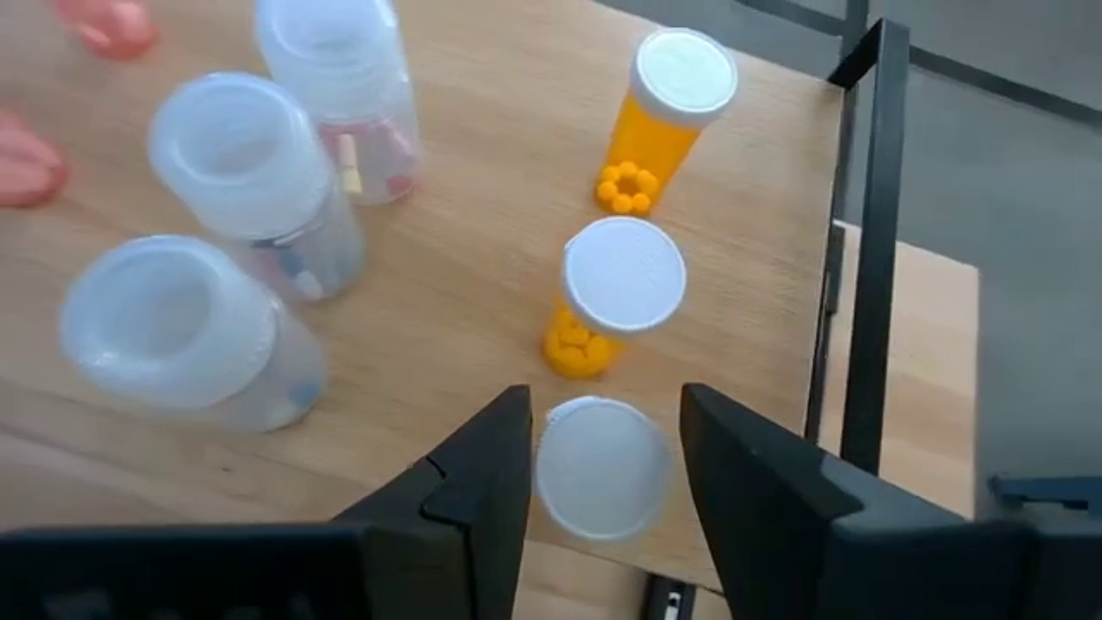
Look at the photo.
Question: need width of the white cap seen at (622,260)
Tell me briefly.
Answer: My estimate is 2.6 cm.

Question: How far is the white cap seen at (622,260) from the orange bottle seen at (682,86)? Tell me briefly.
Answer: 5.0 cm or so.

